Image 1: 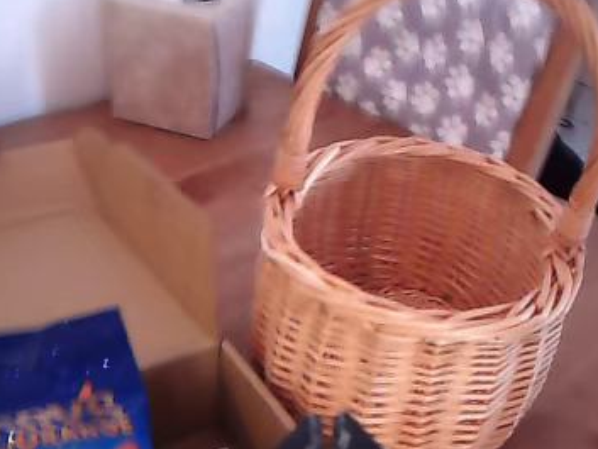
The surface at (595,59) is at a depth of 382 mm.
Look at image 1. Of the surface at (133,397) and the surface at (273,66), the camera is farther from the surface at (273,66).
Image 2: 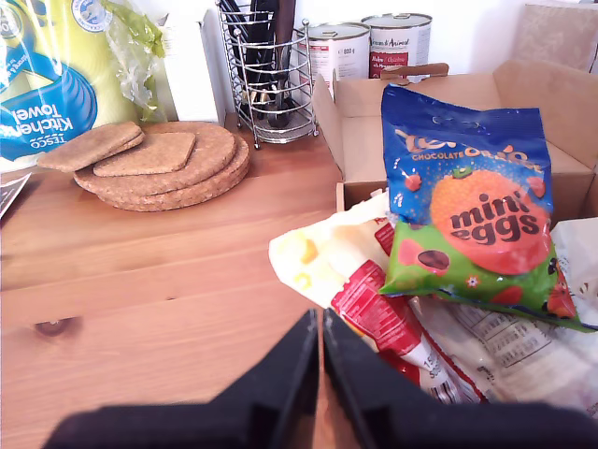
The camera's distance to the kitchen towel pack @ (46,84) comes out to 501 mm.
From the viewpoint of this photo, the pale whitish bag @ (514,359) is 221 mm away.
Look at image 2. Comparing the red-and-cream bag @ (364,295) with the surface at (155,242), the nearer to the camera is the red-and-cream bag @ (364,295).
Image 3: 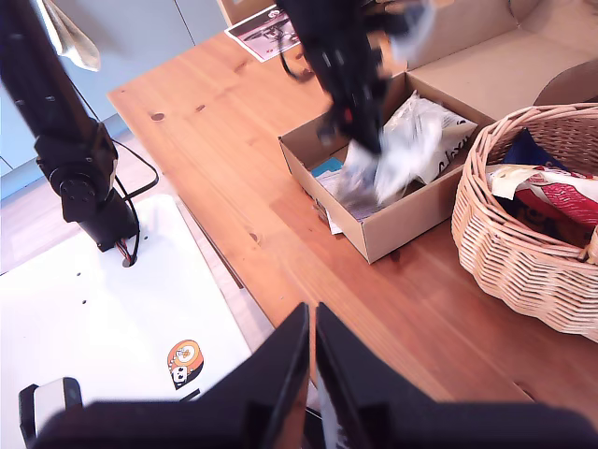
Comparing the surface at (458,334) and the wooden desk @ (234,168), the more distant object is the wooden desk @ (234,168).
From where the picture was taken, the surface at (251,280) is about 489 mm away.
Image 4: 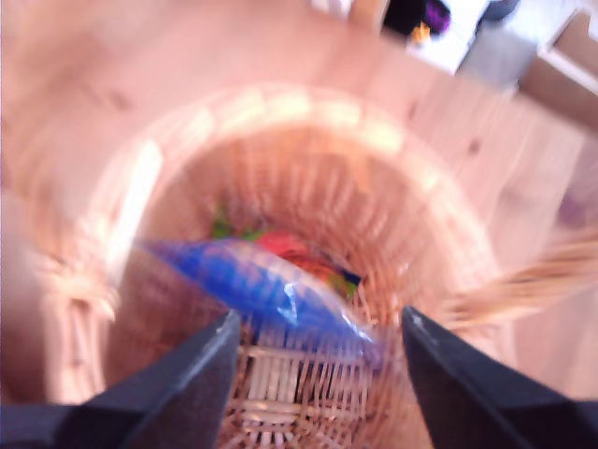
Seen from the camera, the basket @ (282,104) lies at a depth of 199 mm.
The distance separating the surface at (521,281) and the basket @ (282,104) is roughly 127 mm.
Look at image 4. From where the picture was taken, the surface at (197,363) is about 97 mm away.
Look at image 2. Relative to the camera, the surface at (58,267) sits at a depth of 380 mm.
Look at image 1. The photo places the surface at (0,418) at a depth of 296 mm.
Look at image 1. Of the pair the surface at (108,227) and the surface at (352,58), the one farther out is the surface at (352,58).
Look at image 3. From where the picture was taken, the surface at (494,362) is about 367 mm away.
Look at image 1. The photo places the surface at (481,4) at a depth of 754 mm.
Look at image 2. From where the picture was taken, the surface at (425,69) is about 526 mm away.
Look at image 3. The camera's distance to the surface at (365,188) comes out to 489 mm.
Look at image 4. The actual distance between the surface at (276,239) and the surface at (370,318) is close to 81 mm.
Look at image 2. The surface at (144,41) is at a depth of 514 mm.
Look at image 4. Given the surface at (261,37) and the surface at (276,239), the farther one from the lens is the surface at (261,37).
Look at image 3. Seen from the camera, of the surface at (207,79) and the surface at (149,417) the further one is the surface at (207,79).
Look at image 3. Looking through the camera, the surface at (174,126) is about 759 mm away.
